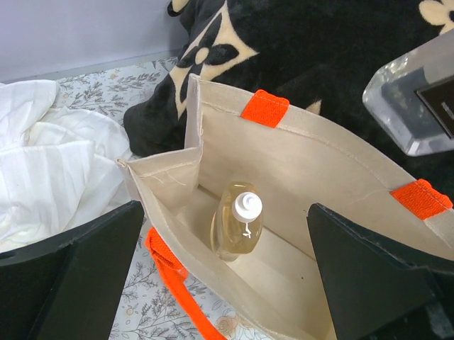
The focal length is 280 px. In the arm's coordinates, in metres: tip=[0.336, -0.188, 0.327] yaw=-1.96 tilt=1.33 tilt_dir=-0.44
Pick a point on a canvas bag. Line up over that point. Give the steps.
Canvas bag: at (303, 161)
Going straight down, the gripper lands at: (191, 271)
Error right in the image ≈ 0.114 m
Error up in the image ≈ 0.104 m
Image right, in the arm's axes = (cos(yaw), sin(yaw)) = (cos(-1.96), sin(-1.96)) = (-0.379, -0.925)
Image up, in the arm's axes = (-sin(yaw), cos(yaw)) = (0.925, -0.379)
Move = error right * image right + error up * image up = 0.114 * (-0.379, -0.925) + 0.104 * (0.925, -0.379) = (0.053, -0.145) m
New position = tip + move = (0.336, -0.188) + (0.053, -0.145) = (0.389, -0.333) m
Length of the move = sqrt(0.053^2 + (-0.145)^2) = 0.154 m
Lined up before the move (within 0.02 m)? 0.154 >= 0.02, so no
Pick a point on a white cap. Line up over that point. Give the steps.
White cap: at (246, 207)
Going straight down, the gripper lands at: (191, 271)
Error right in the image ≈ 0.046 m
Error up in the image ≈ 0.047 m
Image right, in the arm's axes = (cos(yaw), sin(yaw)) = (cos(-1.96), sin(-1.96)) = (-0.379, -0.925)
Image up, in the arm's axes = (-sin(yaw), cos(yaw)) = (0.925, -0.379)
Move = error right * image right + error up * image up = 0.046 * (-0.379, -0.925) + 0.047 * (0.925, -0.379) = (0.026, -0.060) m
New position = tip + move = (0.336, -0.188) + (0.026, -0.060) = (0.362, -0.248) m
Length of the move = sqrt(0.026^2 + (-0.060)^2) = 0.065 m
Lined up before the move (within 0.02 m)? 0.065 >= 0.02, so no
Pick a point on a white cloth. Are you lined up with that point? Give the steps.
White cloth: at (62, 177)
Going straight down, the gripper lands at: (191, 271)
Error right in the image ≈ -0.207 m
Error up in the image ≈ 0.130 m
Image right, in the arm's axes = (cos(yaw), sin(yaw)) = (cos(-1.96), sin(-1.96)) = (-0.379, -0.925)
Image up, in the arm's axes = (-sin(yaw), cos(yaw)) = (0.925, -0.379)
Move = error right * image right + error up * image up = -0.207 * (-0.379, -0.925) + 0.130 * (0.925, -0.379) = (0.199, 0.142) m
New position = tip + move = (0.336, -0.188) + (0.199, 0.142) = (0.535, -0.046) m
Length of the move = sqrt(0.199^2 + 0.142^2) = 0.244 m
Lined up (within 0.02 m)? 0.244 >= 0.02, so no
